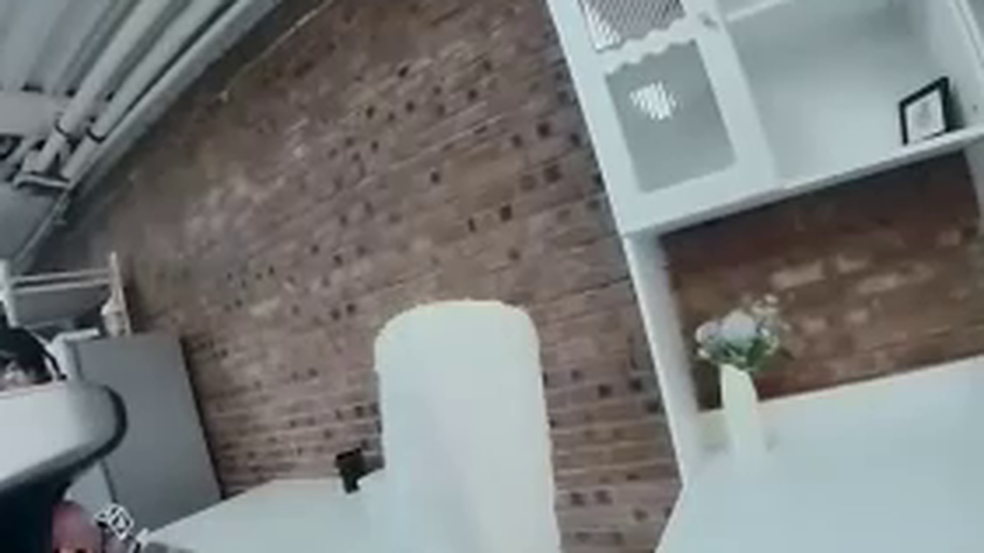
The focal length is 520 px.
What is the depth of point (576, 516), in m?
1.407
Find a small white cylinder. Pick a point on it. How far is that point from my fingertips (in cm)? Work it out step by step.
Where the fingertips would meet: pixel (458, 548), depth: about 10.7 cm
Small white cylinder: pixel (470, 470), depth: about 10.1 cm
Forward = object depth - fingertip depth = 10.1 - 10.7 = -0.6 cm
Right of the fingertips: about 0.3 cm
Down from the fingertips: about -1.9 cm
Total distance = sqrt(forward^2 + right^2 + down^2) = sqrt((-0.6)^2 + 0.3^2 + (-1.9)^2) = 2.0 cm
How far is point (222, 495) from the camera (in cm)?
224.9
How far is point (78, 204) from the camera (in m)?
2.783
